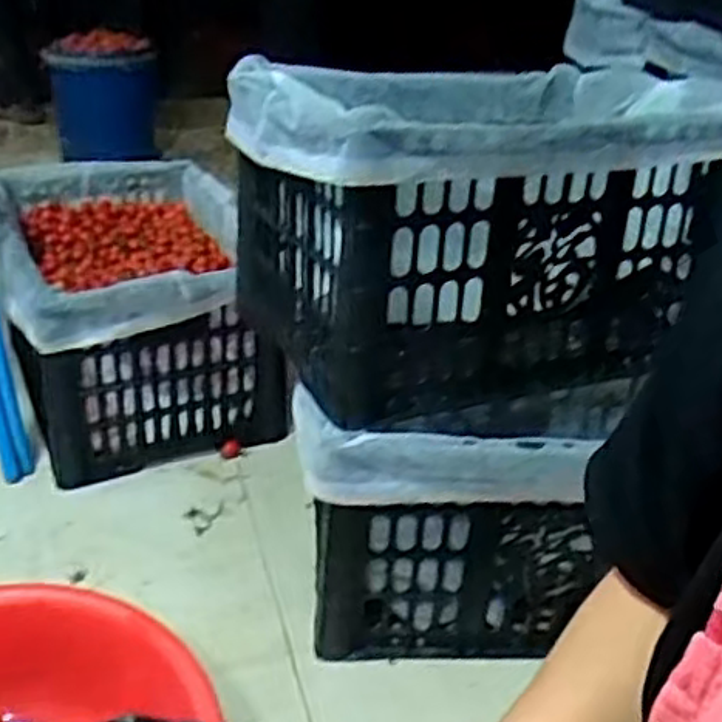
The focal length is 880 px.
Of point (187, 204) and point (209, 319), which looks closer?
point (209, 319)

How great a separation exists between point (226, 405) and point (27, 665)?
50.4 centimetres

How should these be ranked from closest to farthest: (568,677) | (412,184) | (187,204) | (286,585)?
(568,677) → (412,184) → (286,585) → (187,204)

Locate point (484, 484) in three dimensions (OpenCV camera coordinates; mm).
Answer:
(117, 117, 838)

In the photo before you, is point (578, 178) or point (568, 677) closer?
point (568, 677)

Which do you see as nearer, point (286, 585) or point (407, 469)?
point (407, 469)

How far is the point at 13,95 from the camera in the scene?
8.037 ft

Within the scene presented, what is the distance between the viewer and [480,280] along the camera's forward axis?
0.830 meters

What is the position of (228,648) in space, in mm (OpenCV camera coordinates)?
(-141, 304, 943)

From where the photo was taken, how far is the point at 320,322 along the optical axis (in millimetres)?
878

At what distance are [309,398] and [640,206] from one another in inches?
15.04

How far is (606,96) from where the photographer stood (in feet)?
3.411

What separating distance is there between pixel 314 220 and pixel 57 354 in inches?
17.18

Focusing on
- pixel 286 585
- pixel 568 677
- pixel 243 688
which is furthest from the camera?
pixel 286 585

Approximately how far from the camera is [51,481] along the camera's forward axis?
1163mm

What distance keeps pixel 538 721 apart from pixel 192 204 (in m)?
1.238

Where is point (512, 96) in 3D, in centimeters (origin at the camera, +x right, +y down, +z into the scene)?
(18.2, -31.7, 105.1)

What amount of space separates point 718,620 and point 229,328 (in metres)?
0.977

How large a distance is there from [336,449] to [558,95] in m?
0.570

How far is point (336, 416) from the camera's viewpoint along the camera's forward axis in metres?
0.852

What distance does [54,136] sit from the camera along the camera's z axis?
268.4cm

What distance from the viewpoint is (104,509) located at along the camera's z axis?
45.17 inches

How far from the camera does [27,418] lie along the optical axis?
117.1 centimetres
